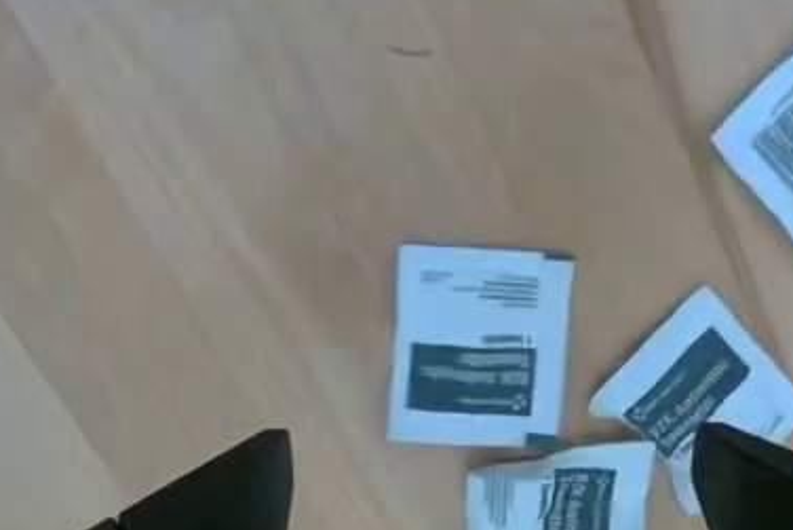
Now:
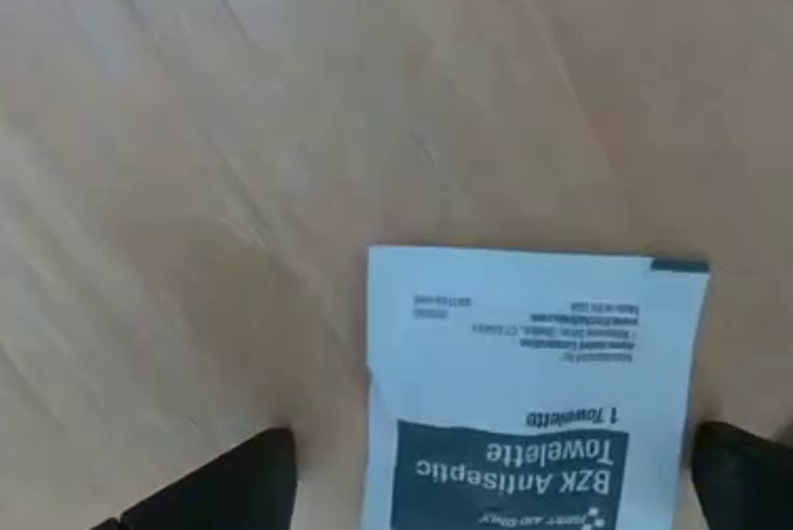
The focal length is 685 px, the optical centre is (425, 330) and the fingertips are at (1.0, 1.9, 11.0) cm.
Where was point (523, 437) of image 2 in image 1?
[480, 350]
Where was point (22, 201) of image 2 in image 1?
[213, 218]
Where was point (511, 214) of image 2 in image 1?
[472, 229]
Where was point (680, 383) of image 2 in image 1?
[562, 321]
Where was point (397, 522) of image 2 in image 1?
[410, 402]
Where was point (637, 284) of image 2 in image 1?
[537, 266]
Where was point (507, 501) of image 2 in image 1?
[471, 389]
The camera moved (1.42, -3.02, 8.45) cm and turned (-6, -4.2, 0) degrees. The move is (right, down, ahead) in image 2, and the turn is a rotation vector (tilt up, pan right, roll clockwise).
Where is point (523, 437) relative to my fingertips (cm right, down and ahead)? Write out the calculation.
Match in image 1: (480, 350)
Lens distortion: small
Without the rotation = (480, 350) rotated by (6, 4.2, 0) degrees = (531, 278)
Parallax in y = 278 - 437 = -159 px
Pixels from centre = 278 - 330 = -52 px
Depth = (focal length * move down - pixels from centre * move ahead) / parallax = (685 * (-3.02) - (-52) * 8.45) / (-159) = (-2068.7 - (-439.4)) / (-159) = -1629.3 / (-159) = 10.2 cm
Right of the camera = (x - centre x) * depth / focal length = (523 - 425) * 10.2 / 685 = 1.5 cm
Down from the camera = (y - centre y) * depth / focal length = (437 - 330) * 10.2 / 685 = 1.6 cm
Offset = (right, down, depth) - fingertips = (1.5, 1.6, 10.2) - (1.0, 1.9, 11.0) = (0.5, -0.3, -0.8) cm
Between the fingers? yes
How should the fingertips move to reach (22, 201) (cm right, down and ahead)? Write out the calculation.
Match in image 1: (213, 218)
Lens distortion: small
Without the rotation = (213, 218) rotated by (6, 4.2, 0) degrees = (263, 146)
Parallax in x = 263 - 22 = 241 px
Pixels from centre = 263 - 425 = -162 px
Depth = (focal length * move right - pixels from centre * move ahead) / parallax = (685 * 1.42 - (-162) * 8.45) / 241 = (972.7 - (-1368.9)) / 241 = 2341.6 / 241 = 9.7 cm
Right of the camera = (x - centre x) * depth / focal length = (22 - 425) * 9.7 / 685 = -5.7 cm
Down from the camera = (y - centre y) * depth / focal length = (201 - 330) * 9.7 / 685 = -1.8 cm
Offset = (right, down, depth) - fingertips = (-5.7, -1.8, 9.7) - (1.0, 1.9, 11.0) = (-6.7, -3.7, -1.3) cm
Between the fingers? no
